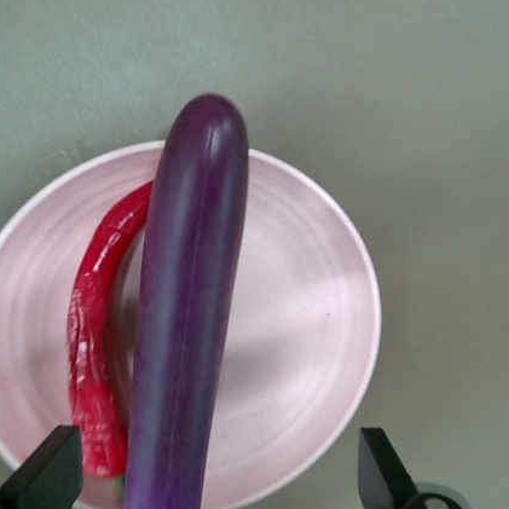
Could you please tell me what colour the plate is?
The plate is pale pink.
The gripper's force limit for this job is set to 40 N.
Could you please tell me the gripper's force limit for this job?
The gripper's force limit is 40 N.
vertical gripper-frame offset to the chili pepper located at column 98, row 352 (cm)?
up 1.5 centimetres
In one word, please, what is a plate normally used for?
Serving
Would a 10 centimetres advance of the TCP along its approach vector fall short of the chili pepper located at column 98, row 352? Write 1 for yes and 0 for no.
0
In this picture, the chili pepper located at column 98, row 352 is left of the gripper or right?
left
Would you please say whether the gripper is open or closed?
It is open.
